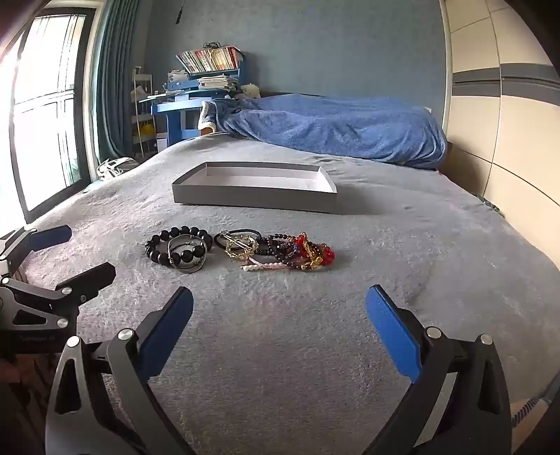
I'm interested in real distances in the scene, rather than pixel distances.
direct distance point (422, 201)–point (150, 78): 262.3 cm
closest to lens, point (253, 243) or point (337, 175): point (253, 243)
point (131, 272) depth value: 20.5 cm
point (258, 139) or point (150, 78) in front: point (258, 139)
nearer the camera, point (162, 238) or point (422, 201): point (162, 238)
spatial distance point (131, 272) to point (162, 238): 7.1 cm
